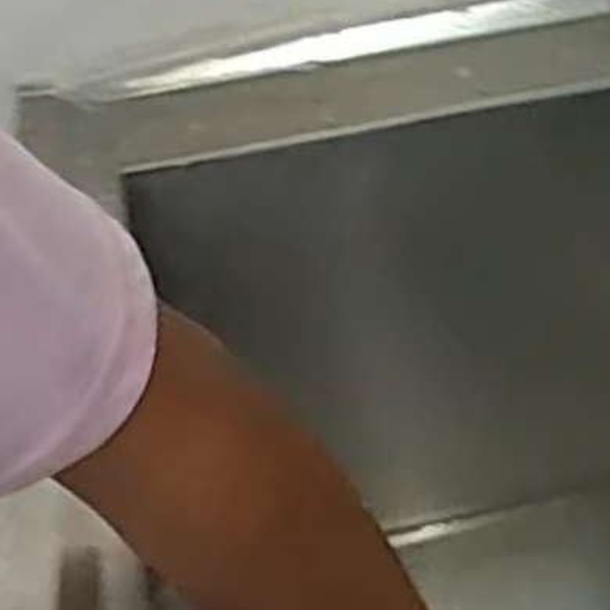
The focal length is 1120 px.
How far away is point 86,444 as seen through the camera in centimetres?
32.5

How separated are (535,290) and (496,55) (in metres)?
0.32

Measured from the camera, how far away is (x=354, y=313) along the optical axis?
104.2cm

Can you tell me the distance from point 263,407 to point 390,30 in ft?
1.22

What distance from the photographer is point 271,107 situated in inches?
25.25

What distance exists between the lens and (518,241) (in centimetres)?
90.6

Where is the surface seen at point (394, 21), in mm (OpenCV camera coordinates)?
(56, -177, 681)

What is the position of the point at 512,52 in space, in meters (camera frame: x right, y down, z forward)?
(0.127, -0.154, 0.669)

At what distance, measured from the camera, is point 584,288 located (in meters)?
0.93

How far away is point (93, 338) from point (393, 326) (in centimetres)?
73.7

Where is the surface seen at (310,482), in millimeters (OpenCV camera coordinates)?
(2, 61, 402)

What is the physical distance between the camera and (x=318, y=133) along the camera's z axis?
0.61m

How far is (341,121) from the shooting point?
61.4 cm

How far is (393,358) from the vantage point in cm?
106.4

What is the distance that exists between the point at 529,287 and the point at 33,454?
0.69 m

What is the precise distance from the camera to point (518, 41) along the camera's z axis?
674mm
